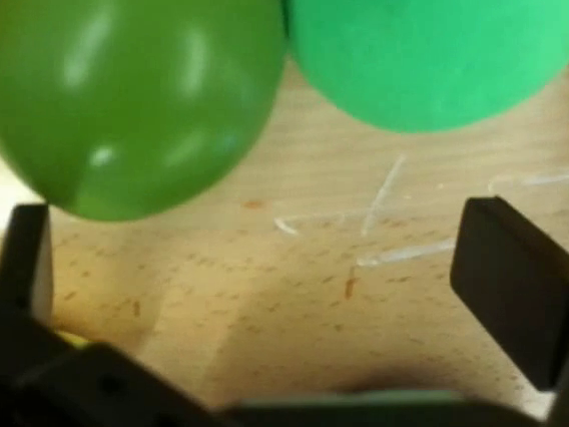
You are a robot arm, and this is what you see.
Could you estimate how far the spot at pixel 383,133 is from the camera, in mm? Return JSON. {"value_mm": 209}
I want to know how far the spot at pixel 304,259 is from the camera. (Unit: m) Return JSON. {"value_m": 0.227}
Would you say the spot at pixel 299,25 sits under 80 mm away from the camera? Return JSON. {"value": false}
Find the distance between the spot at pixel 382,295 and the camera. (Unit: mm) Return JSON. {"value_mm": 242}
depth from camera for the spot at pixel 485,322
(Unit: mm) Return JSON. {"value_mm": 158}
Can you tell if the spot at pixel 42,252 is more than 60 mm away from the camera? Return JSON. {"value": true}
